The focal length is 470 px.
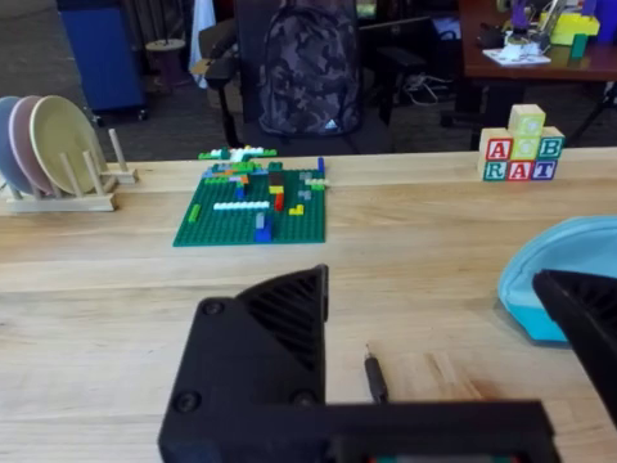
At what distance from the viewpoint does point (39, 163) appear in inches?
20.64

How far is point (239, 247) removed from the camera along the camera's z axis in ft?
1.626

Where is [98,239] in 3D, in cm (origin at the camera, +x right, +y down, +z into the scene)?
(-22.7, 0.9, 52.1)

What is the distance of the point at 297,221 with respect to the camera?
52.2 cm

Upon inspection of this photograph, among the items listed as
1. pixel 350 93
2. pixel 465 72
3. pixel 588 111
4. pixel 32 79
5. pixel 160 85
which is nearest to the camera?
pixel 465 72

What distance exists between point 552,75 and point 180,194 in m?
1.202

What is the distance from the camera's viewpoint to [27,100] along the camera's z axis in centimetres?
53.4

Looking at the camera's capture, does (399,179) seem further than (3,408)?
Yes

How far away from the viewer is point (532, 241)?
1.191 feet

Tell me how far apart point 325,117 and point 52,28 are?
16.821 ft

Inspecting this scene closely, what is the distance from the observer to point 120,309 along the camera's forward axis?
16.87 inches

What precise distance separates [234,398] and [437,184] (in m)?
0.519

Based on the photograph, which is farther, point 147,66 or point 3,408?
point 147,66

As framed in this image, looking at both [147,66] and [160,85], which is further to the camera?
[147,66]

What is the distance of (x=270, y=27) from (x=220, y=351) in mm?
1718

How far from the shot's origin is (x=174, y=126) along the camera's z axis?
3024 mm

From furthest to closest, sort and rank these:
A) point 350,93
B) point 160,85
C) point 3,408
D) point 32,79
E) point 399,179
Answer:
point 32,79
point 160,85
point 350,93
point 399,179
point 3,408

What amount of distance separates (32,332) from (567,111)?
3225 mm

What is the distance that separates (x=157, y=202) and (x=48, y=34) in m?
5.699

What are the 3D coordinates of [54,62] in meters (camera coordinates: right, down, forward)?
(-2.250, -1.502, 4.301)

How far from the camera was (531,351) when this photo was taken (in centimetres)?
36.2

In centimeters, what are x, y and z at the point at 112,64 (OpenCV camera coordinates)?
(-120.6, -102.8, 297.1)

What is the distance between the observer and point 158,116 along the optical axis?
3.158 metres
